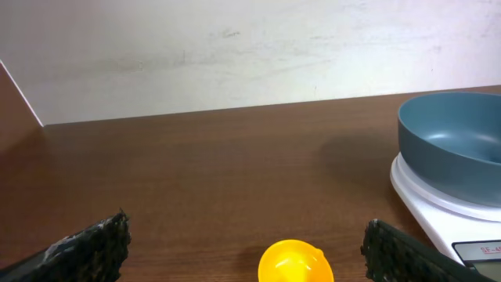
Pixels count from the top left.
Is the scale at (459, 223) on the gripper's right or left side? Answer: right
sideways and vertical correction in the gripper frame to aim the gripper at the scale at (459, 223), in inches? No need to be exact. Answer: 8 right, 5 down
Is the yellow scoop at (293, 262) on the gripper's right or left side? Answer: right
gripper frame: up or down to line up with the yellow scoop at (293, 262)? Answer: down
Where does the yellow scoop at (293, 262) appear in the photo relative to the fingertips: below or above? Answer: below
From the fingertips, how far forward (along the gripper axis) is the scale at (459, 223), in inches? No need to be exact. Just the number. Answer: 5
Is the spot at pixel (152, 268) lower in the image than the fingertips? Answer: yes
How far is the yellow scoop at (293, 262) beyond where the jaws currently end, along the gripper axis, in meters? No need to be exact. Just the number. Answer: 0.09
